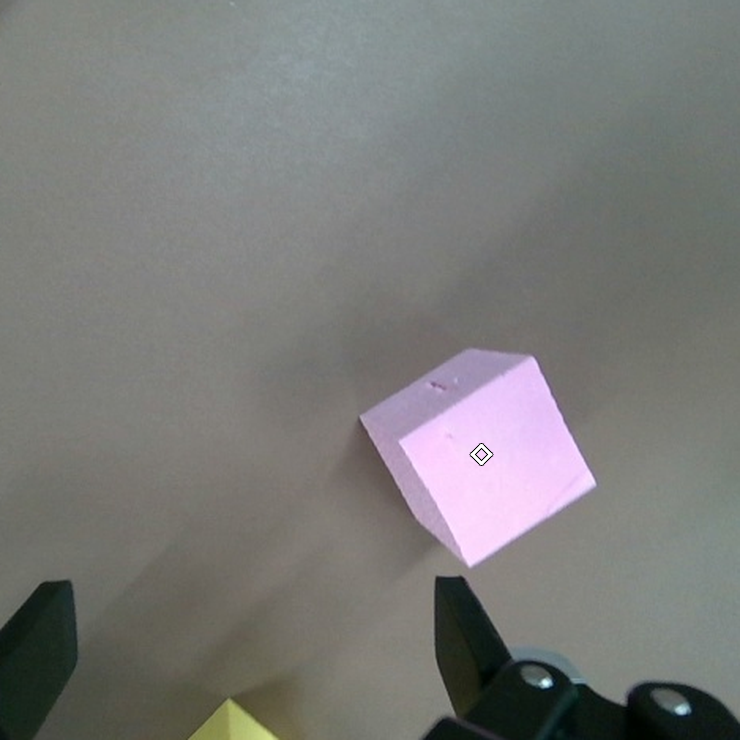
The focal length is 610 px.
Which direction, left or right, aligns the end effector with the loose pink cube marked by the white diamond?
Right.
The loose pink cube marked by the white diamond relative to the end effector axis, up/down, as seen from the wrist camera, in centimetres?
Up 1.6cm.
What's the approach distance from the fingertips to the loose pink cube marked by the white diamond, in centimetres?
~7.7cm.
